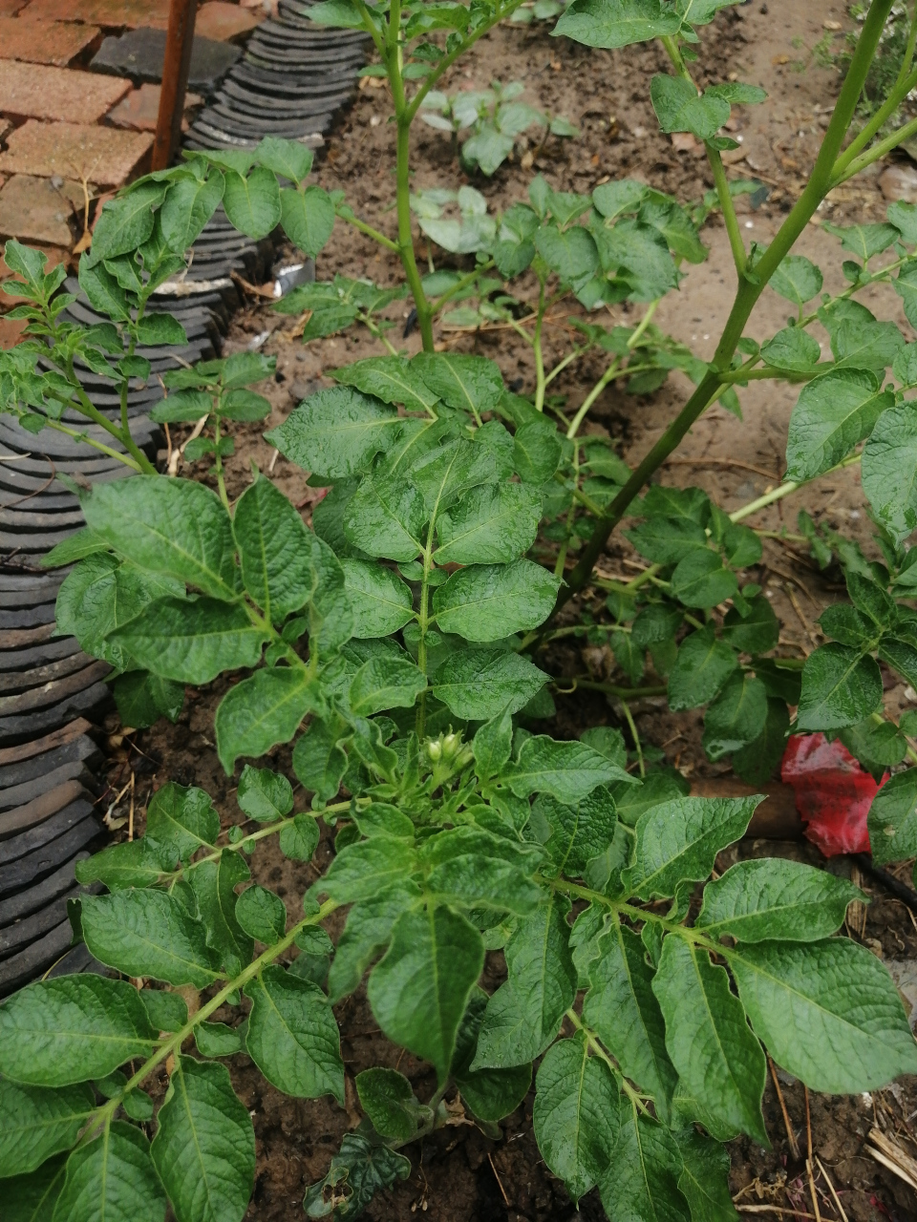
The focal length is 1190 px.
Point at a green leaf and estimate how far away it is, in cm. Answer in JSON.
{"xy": [710, 1040], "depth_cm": 38.7}
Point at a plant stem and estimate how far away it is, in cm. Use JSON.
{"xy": [202, 1017], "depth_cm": 42.1}
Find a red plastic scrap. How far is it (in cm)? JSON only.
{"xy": [829, 792], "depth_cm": 66.8}
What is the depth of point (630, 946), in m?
0.414
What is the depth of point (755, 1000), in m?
0.393
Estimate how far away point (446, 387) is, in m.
0.569
